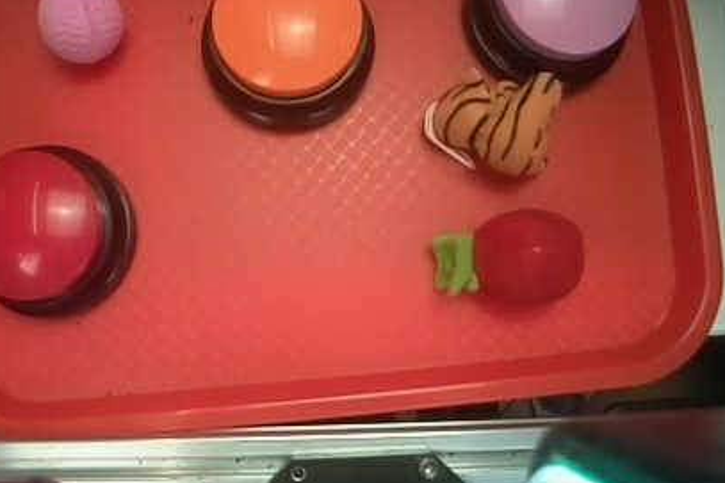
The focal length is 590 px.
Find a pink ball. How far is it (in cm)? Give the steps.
Location: (82, 18)
Endpoints: (38, 20), (123, 20)
Apparent span = 123 − 38 = 85 px
True span ≈ 4.0 cm
Depth = focal length × true span ÷ apparent span = 590 × 4.0 ÷ 85 = 27.8 cm
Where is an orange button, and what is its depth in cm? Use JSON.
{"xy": [289, 32], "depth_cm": 27.0}
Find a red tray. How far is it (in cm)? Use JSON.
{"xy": [312, 339], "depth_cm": 30.2}
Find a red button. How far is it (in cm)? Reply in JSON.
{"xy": [38, 225], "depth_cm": 26.6}
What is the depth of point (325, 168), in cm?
30.4
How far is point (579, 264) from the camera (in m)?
0.275
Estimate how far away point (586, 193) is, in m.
0.308
